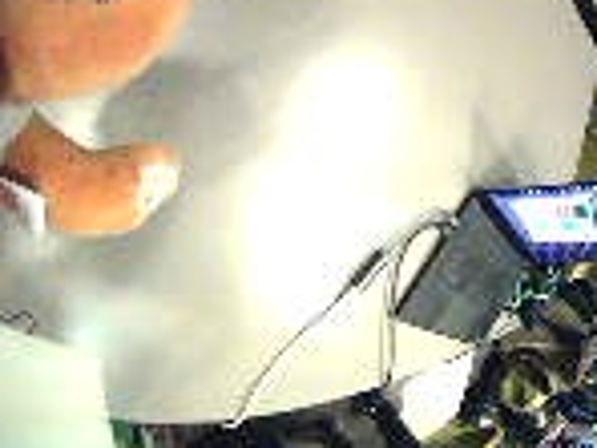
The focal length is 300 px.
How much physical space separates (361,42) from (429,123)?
6.08 inches

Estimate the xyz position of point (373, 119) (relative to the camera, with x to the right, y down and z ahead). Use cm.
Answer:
(8.5, -12.5, 34.5)

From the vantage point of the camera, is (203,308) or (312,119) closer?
(312,119)

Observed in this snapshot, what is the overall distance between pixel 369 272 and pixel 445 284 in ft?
0.592

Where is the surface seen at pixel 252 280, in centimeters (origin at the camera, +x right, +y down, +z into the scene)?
(-5.4, 6.4, 36.5)

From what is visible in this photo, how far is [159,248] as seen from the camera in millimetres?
315

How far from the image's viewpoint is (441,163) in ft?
1.353

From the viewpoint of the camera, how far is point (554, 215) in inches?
15.35

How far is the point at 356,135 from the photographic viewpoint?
0.346m

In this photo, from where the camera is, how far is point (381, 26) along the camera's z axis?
0.300 m

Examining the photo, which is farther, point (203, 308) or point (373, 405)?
point (373, 405)

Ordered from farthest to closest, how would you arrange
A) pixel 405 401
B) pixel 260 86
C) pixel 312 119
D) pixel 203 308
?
pixel 405 401 > pixel 203 308 > pixel 312 119 > pixel 260 86

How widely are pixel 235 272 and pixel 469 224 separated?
14.61 inches

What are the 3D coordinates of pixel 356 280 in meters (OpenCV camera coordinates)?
(0.074, 0.077, 0.413)

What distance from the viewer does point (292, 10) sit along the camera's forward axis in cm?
26.7

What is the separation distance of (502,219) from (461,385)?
1387 mm

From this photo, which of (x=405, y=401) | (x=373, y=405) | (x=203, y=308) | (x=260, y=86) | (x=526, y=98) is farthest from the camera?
(x=373, y=405)

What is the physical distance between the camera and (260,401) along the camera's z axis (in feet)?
1.425

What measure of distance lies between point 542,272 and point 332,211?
2.138 feet

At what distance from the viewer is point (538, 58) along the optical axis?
413mm

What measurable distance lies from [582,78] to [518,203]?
0.557 meters

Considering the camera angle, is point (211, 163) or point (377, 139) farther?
point (377, 139)

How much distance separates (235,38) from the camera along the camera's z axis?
264mm
